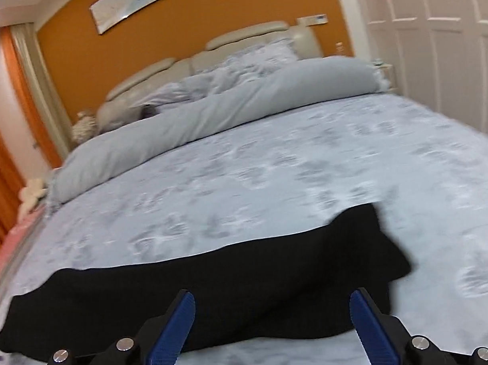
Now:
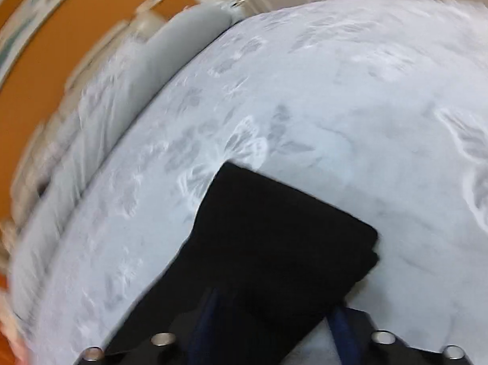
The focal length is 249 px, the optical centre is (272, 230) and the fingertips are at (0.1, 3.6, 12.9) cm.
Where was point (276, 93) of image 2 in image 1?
[394, 177]
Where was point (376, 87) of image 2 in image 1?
[446, 207]
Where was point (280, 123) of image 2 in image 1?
[391, 197]
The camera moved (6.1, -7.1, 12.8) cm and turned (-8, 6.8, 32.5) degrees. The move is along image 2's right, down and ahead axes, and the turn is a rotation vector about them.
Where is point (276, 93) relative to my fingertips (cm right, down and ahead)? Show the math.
Same point in image 1: (394, 177)
Lens distortion: too large to triangulate
Depth ≈ 23.2 cm
Right of the camera ≈ 0.4 cm
Down from the camera ≈ -14.4 cm
From the fingertips = (right, down, depth) − fingertips = (0.4, -14.4, 23.2) − (0.1, 3.6, 12.9) = (0.3, -18.0, 10.3) cm
Between the fingers? no
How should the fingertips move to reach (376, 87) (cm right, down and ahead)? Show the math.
Same point in image 1: (446, 207)
Lens distortion: too large to triangulate
Depth ≈ 16.3 cm
Right of the camera ≈ 8.4 cm
Down from the camera ≈ -11.5 cm
From the fingertips = (right, down, depth) − fingertips = (8.4, -11.5, 16.3) − (0.1, 3.6, 12.9) = (8.3, -15.1, 3.4) cm
Between the fingers? no
